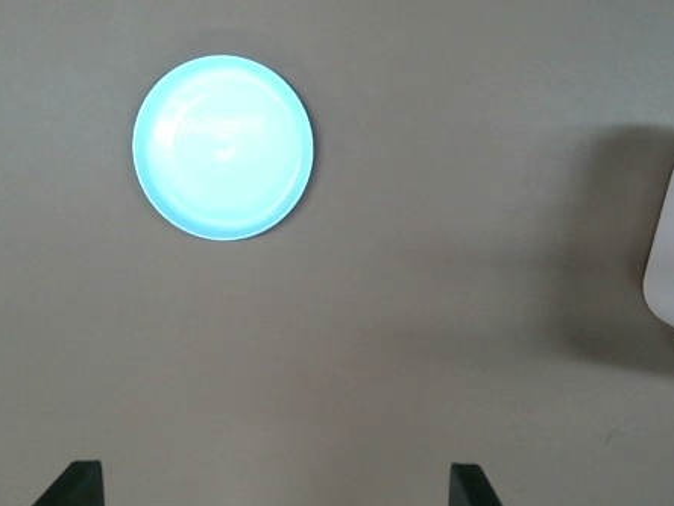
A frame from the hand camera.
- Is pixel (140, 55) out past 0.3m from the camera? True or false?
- True
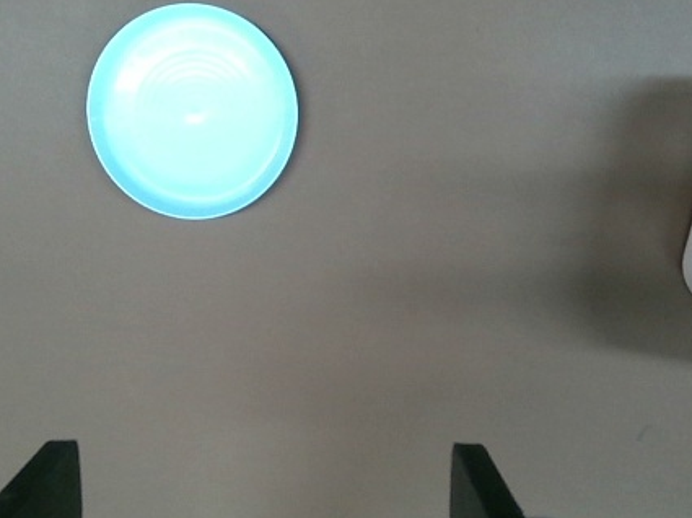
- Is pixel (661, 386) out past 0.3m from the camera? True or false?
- True
